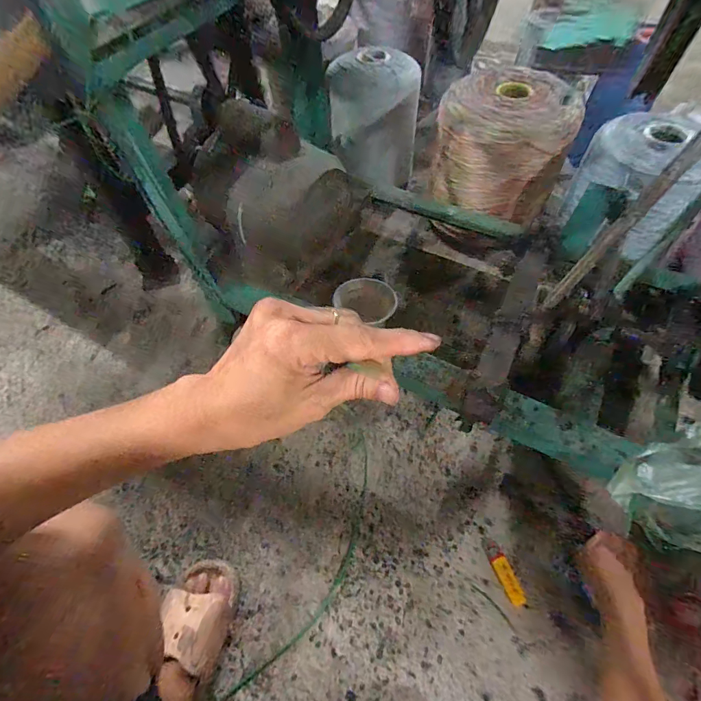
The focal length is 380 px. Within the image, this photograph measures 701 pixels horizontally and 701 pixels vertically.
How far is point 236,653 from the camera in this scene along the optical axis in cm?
54.2

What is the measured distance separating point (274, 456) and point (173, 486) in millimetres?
174

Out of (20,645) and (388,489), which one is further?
(388,489)

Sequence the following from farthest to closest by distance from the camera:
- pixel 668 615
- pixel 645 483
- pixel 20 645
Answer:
pixel 668 615 > pixel 645 483 > pixel 20 645

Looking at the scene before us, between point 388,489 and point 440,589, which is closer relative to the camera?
point 440,589

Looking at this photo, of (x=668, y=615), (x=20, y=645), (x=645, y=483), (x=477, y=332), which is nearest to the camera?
(x=20, y=645)

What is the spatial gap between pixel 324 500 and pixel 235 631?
8.51 inches

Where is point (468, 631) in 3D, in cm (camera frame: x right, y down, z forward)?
(16.7, 39.8, 54.5)

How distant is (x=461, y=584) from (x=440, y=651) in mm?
89

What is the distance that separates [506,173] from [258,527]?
0.776 meters

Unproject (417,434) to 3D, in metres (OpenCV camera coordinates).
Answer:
(0.121, 0.151, 0.693)

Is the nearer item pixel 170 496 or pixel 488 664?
pixel 488 664

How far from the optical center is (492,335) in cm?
71.5

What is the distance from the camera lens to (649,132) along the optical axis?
660 mm

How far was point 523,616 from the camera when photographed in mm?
547

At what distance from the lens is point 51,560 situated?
27.5 cm

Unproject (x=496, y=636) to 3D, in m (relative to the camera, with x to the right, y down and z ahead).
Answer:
(0.205, 0.403, 0.542)

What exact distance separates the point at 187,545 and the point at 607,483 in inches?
24.66

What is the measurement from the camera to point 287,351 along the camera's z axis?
17.9 cm

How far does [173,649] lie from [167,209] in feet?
1.941

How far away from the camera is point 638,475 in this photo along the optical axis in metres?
0.479

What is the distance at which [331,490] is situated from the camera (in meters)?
0.657

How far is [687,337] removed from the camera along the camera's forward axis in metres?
0.566
